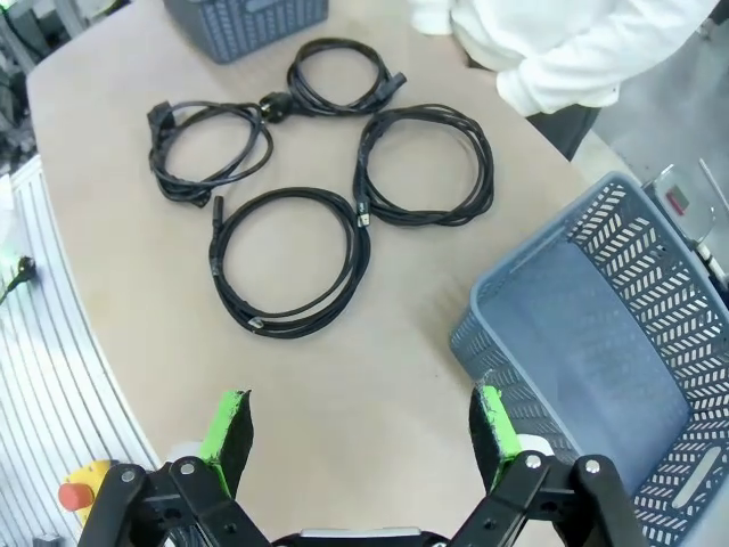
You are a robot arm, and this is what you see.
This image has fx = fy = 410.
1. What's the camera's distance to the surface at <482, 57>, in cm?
about 52.3 cm
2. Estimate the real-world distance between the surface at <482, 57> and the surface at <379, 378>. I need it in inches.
about 18.5 in
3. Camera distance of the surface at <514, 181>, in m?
about 0.468 m
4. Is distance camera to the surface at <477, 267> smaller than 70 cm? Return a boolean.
true
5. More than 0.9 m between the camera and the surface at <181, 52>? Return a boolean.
false
